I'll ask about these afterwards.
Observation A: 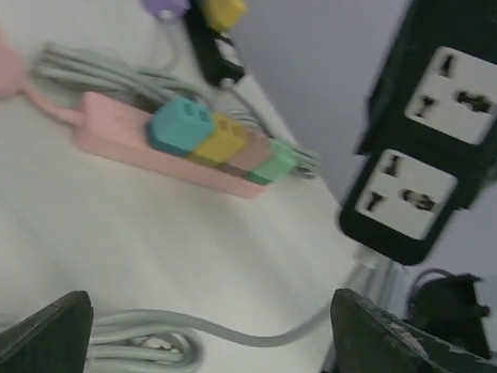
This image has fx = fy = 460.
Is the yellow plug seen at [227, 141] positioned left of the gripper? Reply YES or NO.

NO

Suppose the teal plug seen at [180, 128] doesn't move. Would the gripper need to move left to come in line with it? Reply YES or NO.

YES

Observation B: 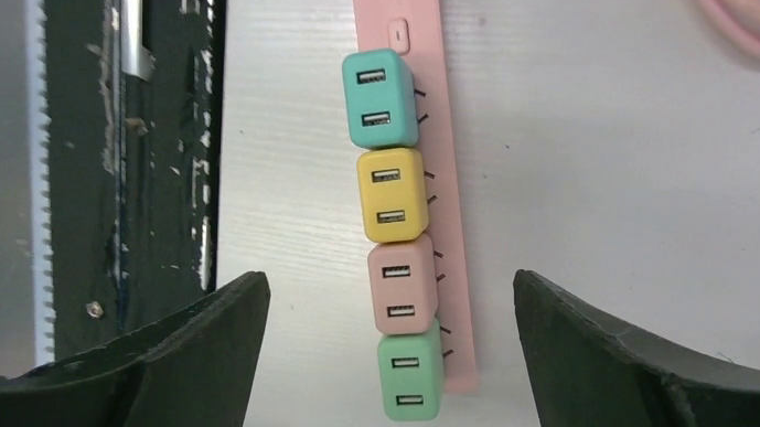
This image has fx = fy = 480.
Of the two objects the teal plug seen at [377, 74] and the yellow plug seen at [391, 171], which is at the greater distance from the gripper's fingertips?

the teal plug

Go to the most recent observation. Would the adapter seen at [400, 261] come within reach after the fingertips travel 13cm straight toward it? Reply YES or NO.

YES

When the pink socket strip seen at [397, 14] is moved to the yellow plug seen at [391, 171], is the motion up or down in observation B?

down

